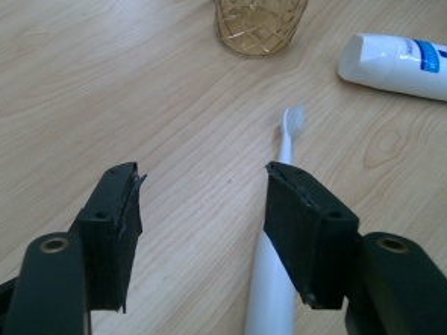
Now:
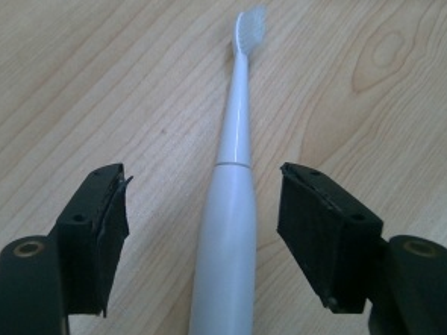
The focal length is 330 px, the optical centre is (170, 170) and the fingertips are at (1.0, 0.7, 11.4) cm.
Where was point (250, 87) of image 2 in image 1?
[292, 156]
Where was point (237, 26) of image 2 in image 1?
[284, 116]
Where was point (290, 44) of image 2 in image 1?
[319, 132]
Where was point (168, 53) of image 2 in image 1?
[234, 130]
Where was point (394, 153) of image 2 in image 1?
[396, 213]
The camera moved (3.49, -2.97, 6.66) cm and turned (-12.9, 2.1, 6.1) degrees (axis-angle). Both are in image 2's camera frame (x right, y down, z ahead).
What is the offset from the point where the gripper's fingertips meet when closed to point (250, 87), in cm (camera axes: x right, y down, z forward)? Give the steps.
Same point in image 1: (292, 156)
Lens distortion: small
Without the rotation = (292, 156) rotated by (12.9, -2.1, -6.1) degrees = (277, 67)
Shift in x = 277 - 250 = 27 px
Pixels from centre = 277 - 170 = 107 px
Depth = (focal length · move right - pixels from centre · move ahead) / shift = (330 · 3.49 - 107 · 6.66) / 27 = (1151.7 - 712.62) / 27 = 439.08 / 27 = 16.3 cm
Right of the camera = (x - centre x) · depth / focal length = (250 - 170) · 16.3 / 330 = 4.0 cm
Down from the camera = (y - centre y) · depth / focal length = (87 - 170) · 16.3 / 330 = -4.1 cm
Offset = (right, down, depth) - fingertips = (4.0, -4.1, 16.3) - (1.0, 0.7, 11.4) = (3.0, -4.8, 4.9) cm
Between the fingers? no
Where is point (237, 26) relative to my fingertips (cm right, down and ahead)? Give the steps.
Same point in image 1: (284, 116)
Lens distortion: small
Without the rotation = (284, 116) rotated by (12.9, -2.1, -6.1) degrees = (267, 24)
Shift in x = 267 - 237 = 30 px
Pixels from centre = 267 - 170 = 97 px
Depth = (focal length · move right - pixels from centre · move ahead) / shift = (330 · 3.49 - 97 · 6.66) / 30 = (1151.7 - 646.02) / 30 = 505.68 / 30 = 16.9 cm
Right of the camera = (x - centre x) · depth / focal length = (237 - 170) · 16.9 / 330 = 3.4 cm
Down from the camera = (y - centre y) · depth / focal length = (26 - 170) · 16.9 / 330 = -7.4 cm
Offset = (right, down, depth) - fingertips = (3.4, -7.4, 16.9) - (1.0, 0.7, 11.4) = (2.4, -8.1, 5.5) cm
Between the fingers? no
